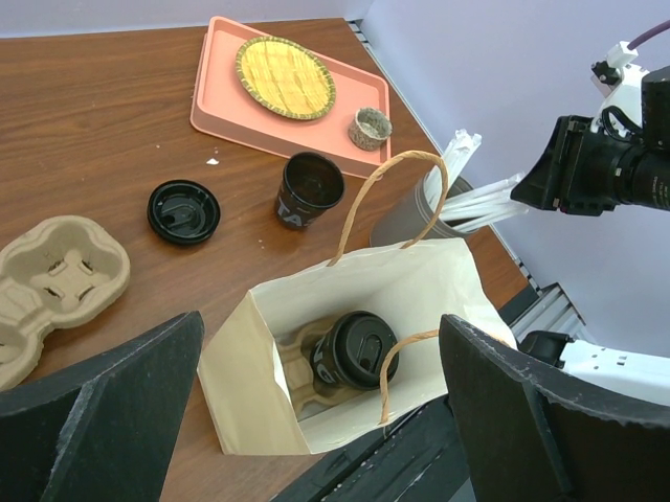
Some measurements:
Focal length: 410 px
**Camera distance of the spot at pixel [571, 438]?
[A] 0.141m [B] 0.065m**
B

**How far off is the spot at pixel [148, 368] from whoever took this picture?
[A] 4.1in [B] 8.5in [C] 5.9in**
A

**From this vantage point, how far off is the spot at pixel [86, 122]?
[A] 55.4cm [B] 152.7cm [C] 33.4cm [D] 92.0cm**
A

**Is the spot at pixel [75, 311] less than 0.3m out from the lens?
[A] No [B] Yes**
A

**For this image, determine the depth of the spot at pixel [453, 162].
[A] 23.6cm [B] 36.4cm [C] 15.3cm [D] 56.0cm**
D

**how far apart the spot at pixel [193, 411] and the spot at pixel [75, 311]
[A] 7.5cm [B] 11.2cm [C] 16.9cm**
C

